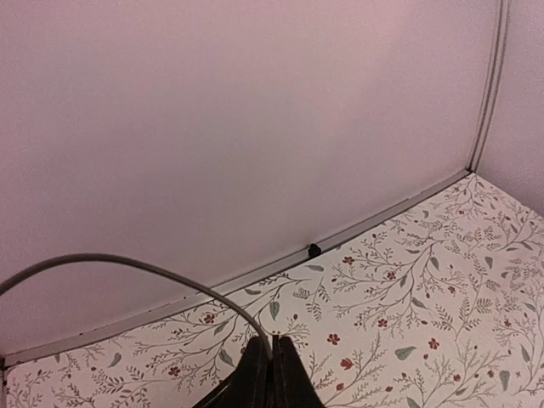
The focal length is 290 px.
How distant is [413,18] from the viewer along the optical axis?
35.6cm

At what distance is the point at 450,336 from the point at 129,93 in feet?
1.633

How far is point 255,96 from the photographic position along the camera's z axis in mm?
320

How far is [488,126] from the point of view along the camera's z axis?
60.9cm

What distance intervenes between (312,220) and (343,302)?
0.481 ft

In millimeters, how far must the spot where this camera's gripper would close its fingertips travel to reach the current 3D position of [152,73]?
265

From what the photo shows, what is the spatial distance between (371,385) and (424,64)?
50.0 cm

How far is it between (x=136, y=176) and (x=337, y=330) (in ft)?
1.049

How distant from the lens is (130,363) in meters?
0.322

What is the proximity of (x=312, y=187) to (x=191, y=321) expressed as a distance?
0.268 metres

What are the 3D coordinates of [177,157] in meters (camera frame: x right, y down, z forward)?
(-0.104, -0.048, 0.314)

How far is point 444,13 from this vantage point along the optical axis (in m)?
0.376

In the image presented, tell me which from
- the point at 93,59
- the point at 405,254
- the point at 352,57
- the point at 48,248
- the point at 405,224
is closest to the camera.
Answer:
the point at 93,59

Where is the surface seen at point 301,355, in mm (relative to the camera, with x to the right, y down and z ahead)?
(41, 198, 332)

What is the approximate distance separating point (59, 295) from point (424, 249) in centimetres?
58.9

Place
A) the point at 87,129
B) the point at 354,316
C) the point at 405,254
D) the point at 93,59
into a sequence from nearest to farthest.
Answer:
the point at 93,59
the point at 87,129
the point at 354,316
the point at 405,254

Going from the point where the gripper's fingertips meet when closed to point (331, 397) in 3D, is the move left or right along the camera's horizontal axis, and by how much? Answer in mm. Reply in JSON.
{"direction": "right", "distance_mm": 74}

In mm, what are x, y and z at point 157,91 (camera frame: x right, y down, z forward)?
(-113, -110, 265)

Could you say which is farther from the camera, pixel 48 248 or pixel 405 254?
pixel 405 254

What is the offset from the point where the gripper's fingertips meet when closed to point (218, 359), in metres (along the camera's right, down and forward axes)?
(-0.067, 0.154, 0.239)

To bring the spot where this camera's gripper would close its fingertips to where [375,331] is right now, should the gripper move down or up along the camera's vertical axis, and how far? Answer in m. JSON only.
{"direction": "down", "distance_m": 0.127}

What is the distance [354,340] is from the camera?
34.3 centimetres

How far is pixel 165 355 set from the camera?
0.335 m

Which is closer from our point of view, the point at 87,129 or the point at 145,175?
the point at 87,129

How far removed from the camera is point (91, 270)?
0.327m

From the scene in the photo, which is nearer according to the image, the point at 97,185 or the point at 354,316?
the point at 97,185

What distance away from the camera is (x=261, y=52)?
0.961 ft
